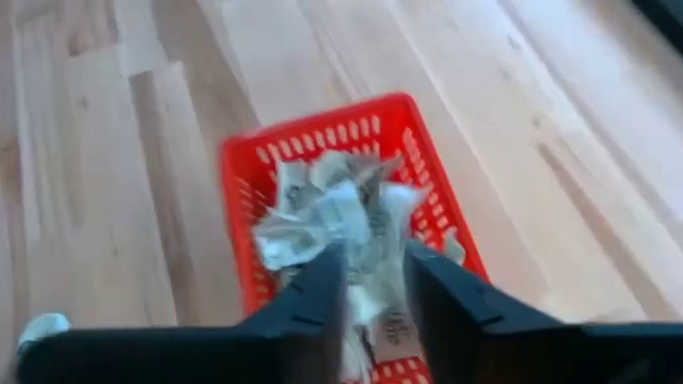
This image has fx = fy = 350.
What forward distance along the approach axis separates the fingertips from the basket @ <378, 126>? 11.4 centimetres.
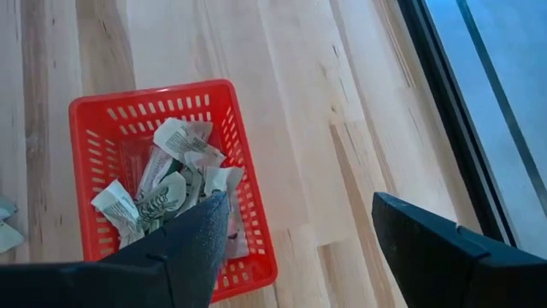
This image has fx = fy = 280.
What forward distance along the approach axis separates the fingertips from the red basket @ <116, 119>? 11.4 centimetres.
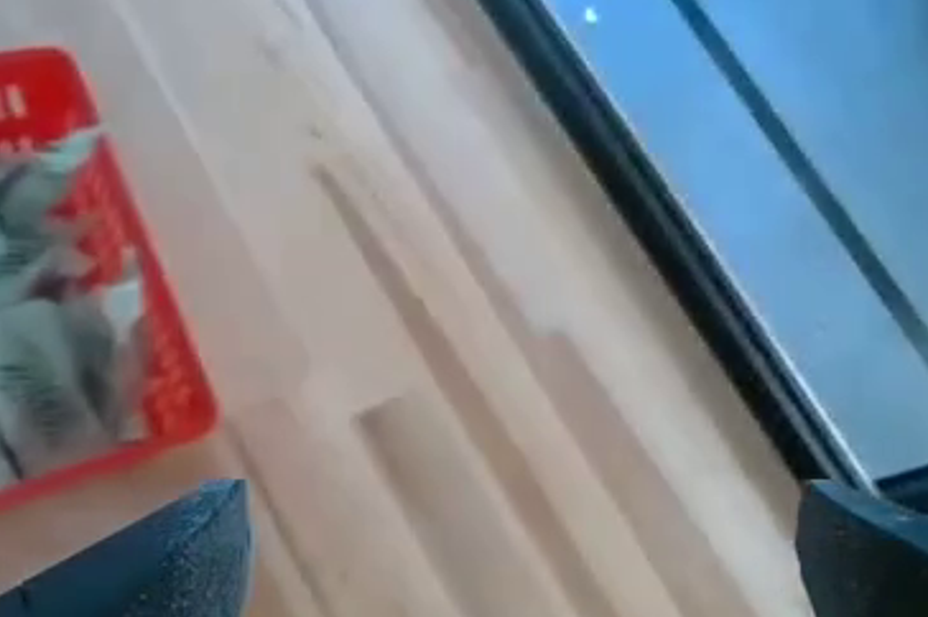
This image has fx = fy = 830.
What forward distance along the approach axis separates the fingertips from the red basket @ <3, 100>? 21.1 centimetres.
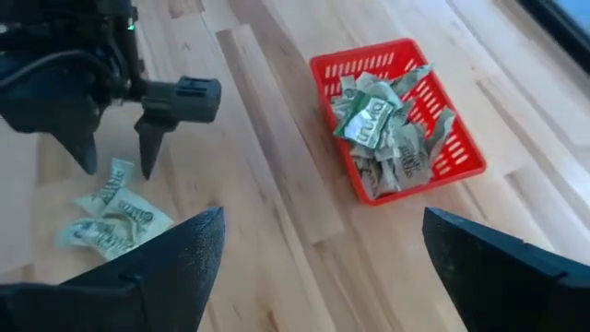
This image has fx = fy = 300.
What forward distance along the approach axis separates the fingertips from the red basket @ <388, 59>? 23.4 centimetres.
